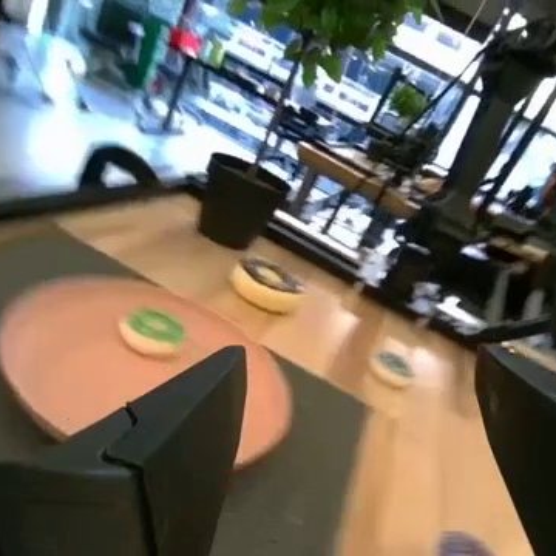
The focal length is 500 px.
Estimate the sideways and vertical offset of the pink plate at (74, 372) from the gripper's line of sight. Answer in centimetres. 17.0 left / 11.0 down
